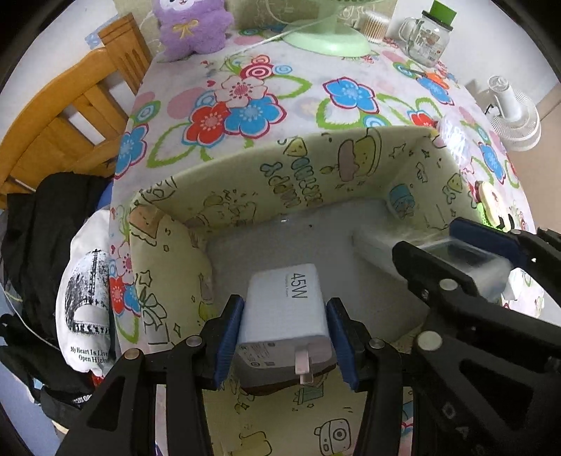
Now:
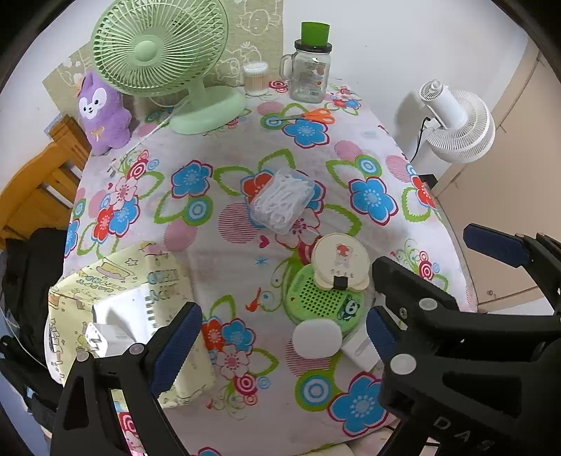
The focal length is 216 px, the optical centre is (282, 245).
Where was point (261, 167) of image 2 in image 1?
[418, 106]
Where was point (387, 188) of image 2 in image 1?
[497, 156]
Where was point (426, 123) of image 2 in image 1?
[490, 109]
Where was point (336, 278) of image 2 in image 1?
[499, 218]
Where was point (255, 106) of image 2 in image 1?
[379, 51]
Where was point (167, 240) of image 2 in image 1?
hidden
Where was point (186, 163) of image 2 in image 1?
[336, 77]
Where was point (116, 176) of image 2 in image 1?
[218, 75]
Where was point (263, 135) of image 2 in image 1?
[403, 79]
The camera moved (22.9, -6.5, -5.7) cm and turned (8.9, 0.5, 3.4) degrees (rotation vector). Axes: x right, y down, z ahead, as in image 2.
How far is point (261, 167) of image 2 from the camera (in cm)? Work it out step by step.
In image 1: (418, 106)
Lens distortion: too large to triangulate
Estimated depth ≈ 32.3 cm
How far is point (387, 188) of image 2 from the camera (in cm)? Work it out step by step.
In image 1: (497, 156)
Lens distortion: too large to triangulate
Estimated depth ≈ 31.2 cm
